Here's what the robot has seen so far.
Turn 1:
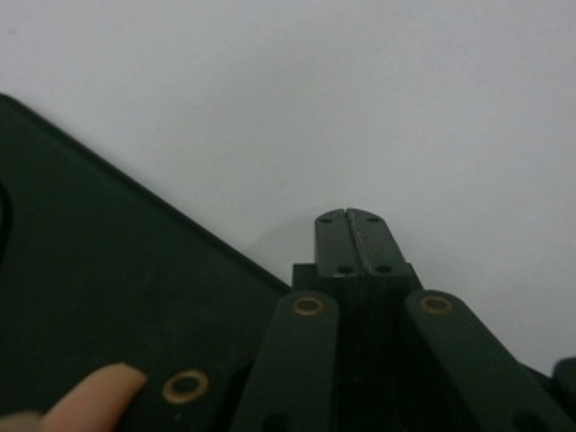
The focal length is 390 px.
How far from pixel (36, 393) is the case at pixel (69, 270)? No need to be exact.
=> 0.04 metres
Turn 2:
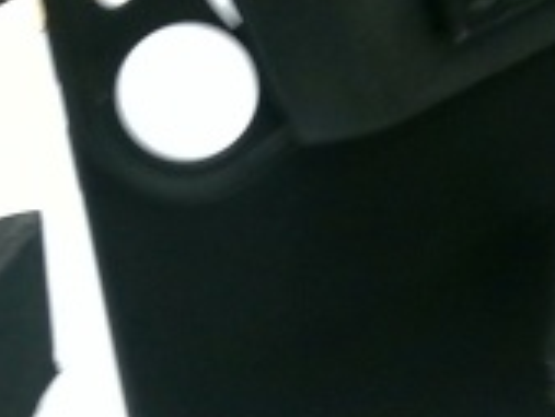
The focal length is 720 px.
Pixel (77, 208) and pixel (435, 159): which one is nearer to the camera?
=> pixel (435, 159)
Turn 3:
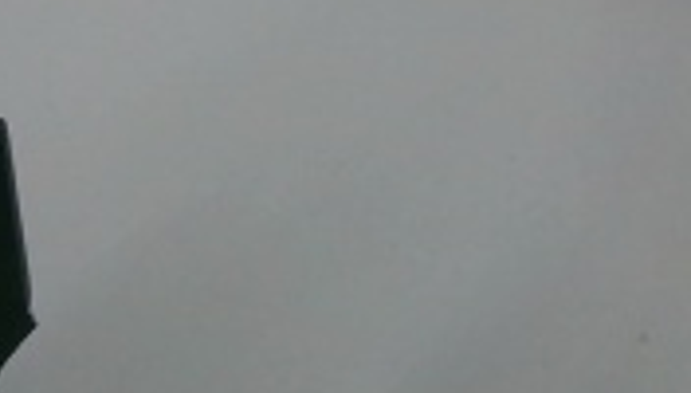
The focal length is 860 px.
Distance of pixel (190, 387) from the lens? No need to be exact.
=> 0.22 metres
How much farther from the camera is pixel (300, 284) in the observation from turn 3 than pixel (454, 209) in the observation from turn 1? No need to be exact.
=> 0.12 metres
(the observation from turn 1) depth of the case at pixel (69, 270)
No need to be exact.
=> 0.12 metres
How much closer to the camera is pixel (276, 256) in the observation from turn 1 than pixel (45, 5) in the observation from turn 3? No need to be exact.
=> 0.21 metres
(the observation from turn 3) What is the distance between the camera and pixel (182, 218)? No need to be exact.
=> 0.25 metres
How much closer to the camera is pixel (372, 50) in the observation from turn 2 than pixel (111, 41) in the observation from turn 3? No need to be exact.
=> 0.24 metres
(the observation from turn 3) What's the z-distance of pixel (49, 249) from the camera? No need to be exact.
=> 0.25 metres
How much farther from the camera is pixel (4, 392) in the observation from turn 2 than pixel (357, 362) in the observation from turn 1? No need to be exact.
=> 0.02 metres
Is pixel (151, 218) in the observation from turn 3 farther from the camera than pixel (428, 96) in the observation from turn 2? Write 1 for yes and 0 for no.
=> 1
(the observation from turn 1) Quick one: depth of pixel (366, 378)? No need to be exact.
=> 0.08 metres
